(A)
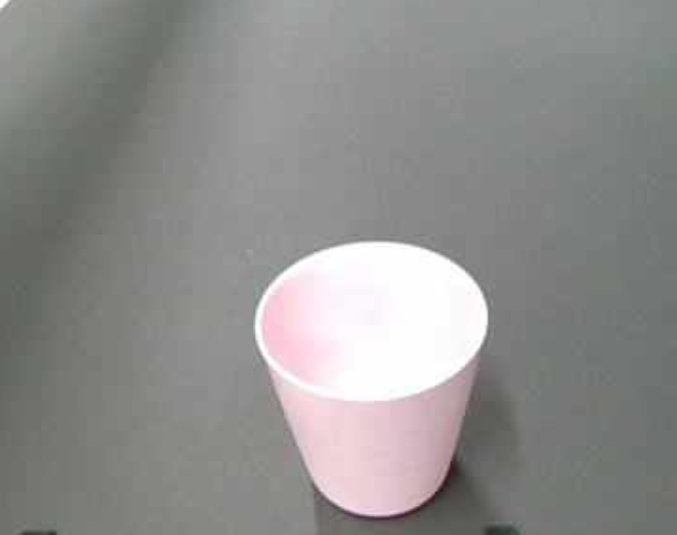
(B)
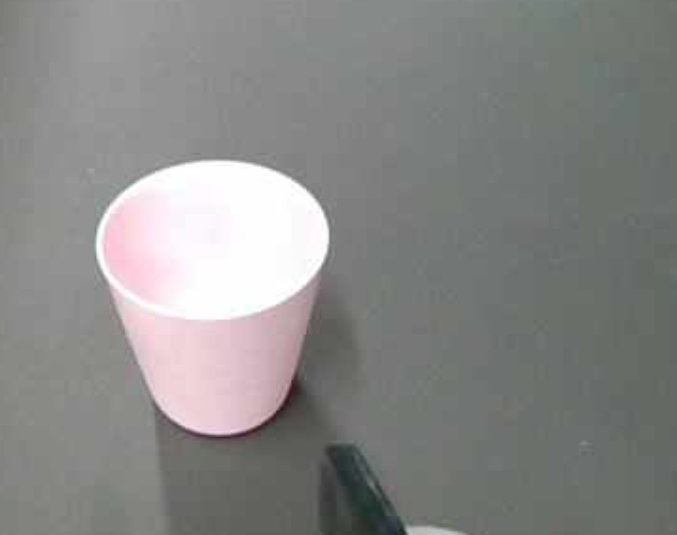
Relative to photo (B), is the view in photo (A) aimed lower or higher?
higher
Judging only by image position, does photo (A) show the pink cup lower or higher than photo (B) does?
lower
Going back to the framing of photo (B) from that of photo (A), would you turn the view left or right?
right
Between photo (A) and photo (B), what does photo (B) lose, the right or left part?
left
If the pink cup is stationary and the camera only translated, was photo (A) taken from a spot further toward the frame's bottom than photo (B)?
no
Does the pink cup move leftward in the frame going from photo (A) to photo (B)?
yes
